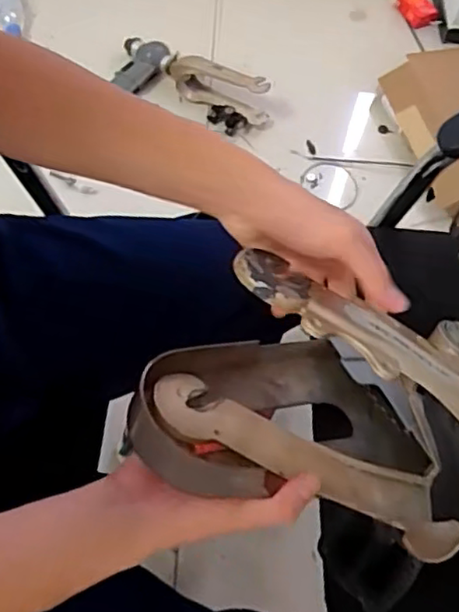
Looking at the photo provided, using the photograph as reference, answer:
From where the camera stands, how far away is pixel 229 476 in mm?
410

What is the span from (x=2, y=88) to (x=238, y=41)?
46.97 inches

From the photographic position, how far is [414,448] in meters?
0.544

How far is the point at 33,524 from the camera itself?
1.426 feet

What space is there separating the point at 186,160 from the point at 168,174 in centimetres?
1.6

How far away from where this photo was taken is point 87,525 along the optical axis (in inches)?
17.21

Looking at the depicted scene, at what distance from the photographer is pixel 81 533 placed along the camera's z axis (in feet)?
1.423

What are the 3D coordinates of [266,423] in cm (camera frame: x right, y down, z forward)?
(2.8, 8.0, 47.4)

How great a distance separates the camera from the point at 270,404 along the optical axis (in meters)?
0.510

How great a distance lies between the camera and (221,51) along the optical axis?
1.459 metres

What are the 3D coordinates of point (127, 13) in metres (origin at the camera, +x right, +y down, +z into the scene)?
(-0.263, -0.731, 1.480)

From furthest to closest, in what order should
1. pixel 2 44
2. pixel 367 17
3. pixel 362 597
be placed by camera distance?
1. pixel 367 17
2. pixel 362 597
3. pixel 2 44

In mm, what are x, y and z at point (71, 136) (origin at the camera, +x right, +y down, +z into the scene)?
(-104, -112, 408)

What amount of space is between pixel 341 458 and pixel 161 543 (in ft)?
0.453

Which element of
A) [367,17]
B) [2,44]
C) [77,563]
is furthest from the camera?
[367,17]

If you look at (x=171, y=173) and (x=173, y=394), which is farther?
(x=173, y=394)

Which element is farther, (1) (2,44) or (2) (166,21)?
(2) (166,21)

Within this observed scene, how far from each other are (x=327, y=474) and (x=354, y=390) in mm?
120

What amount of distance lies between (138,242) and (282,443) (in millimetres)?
226

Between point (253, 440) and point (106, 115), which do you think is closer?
point (106, 115)

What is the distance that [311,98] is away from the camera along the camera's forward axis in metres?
1.410

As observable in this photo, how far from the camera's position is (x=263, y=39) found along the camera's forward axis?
1.463 meters

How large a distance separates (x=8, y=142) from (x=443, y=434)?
391 mm
